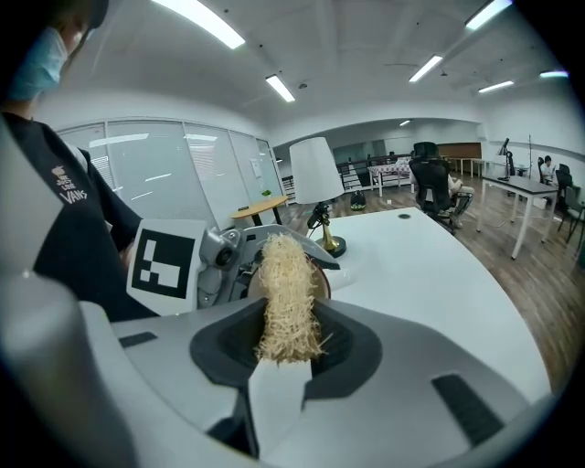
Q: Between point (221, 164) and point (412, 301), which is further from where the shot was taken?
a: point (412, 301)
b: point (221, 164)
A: b
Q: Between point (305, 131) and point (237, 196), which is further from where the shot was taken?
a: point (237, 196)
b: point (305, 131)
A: b
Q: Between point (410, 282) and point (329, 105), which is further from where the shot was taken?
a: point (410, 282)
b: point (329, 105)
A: b
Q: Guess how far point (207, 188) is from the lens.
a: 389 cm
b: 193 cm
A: b
